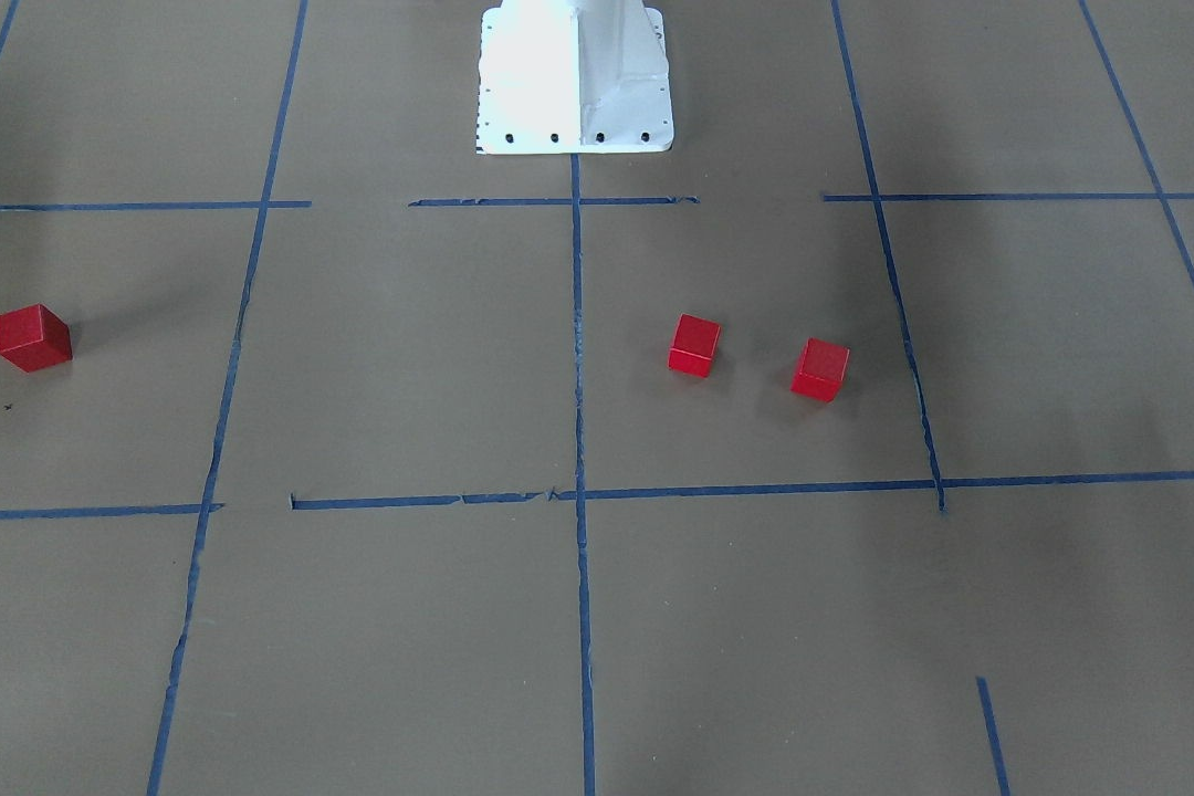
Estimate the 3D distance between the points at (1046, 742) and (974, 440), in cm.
31.9
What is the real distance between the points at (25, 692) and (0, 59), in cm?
86.4
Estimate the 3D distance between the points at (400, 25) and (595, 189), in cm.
41.2
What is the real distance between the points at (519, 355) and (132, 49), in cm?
73.9
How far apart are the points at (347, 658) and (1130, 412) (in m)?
0.92
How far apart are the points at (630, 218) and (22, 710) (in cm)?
82.9
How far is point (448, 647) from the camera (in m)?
0.77
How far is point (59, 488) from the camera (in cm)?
81.6
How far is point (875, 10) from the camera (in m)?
1.18
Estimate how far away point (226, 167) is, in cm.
100.2
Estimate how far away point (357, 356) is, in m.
0.89
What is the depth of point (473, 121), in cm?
104.3
